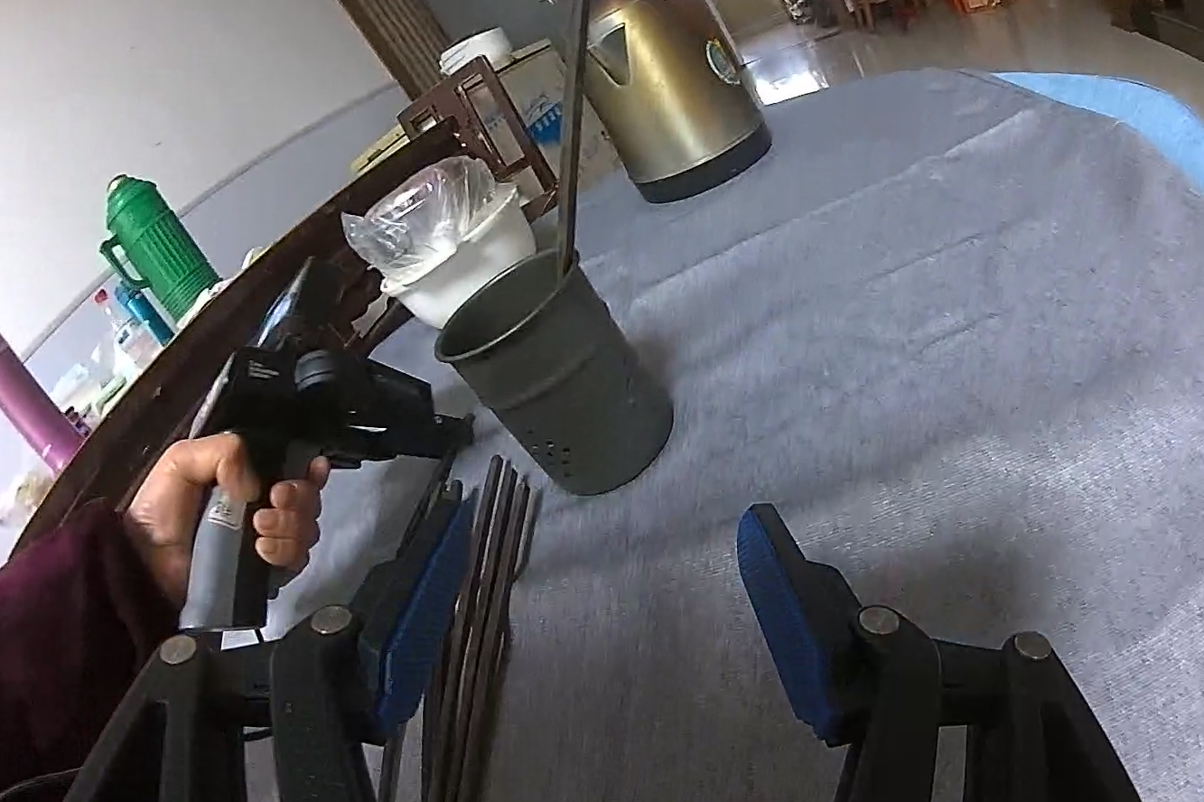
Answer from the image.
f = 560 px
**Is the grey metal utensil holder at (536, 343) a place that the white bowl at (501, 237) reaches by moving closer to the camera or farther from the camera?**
closer

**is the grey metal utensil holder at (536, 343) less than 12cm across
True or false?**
True.

